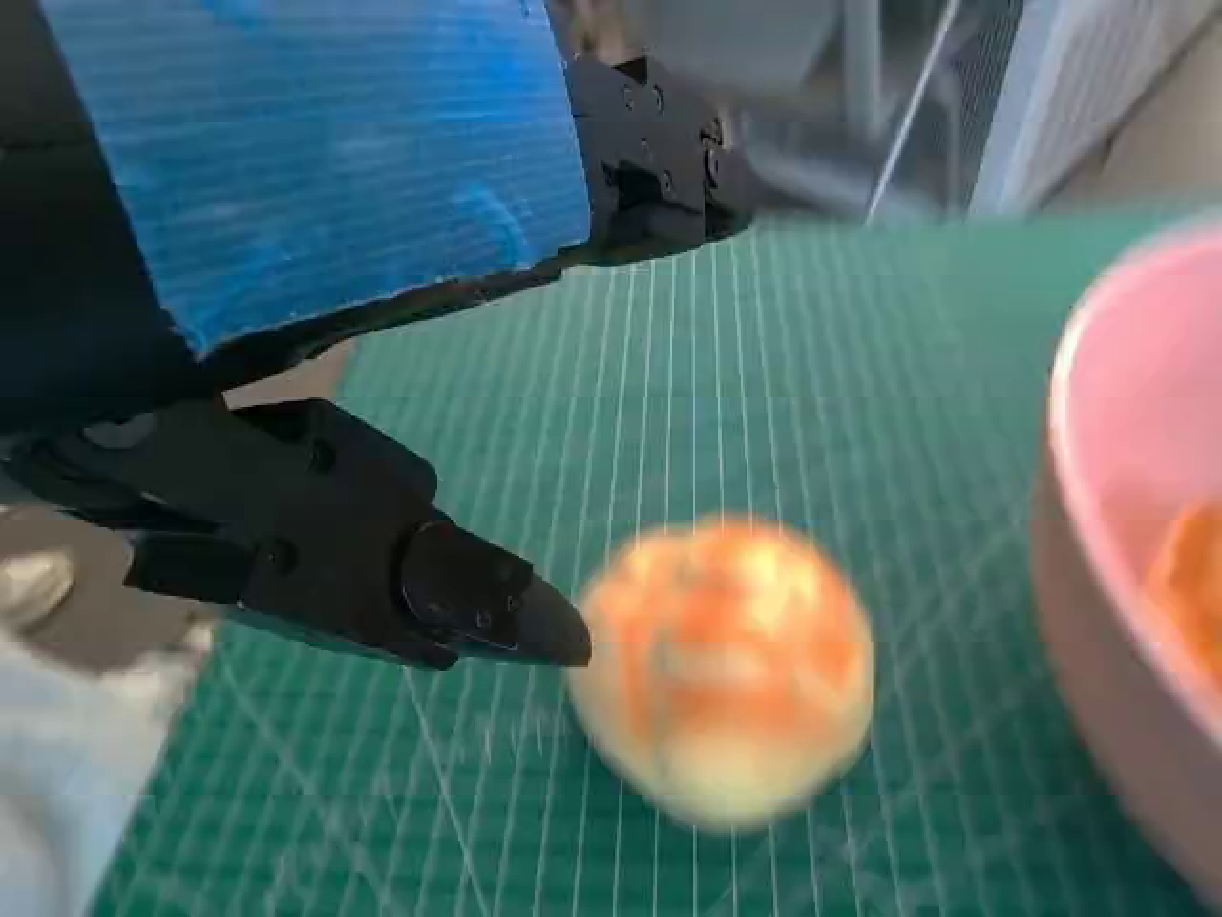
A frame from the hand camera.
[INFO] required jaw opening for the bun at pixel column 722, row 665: 7.4 centimetres
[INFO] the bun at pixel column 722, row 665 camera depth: 16.8 centimetres
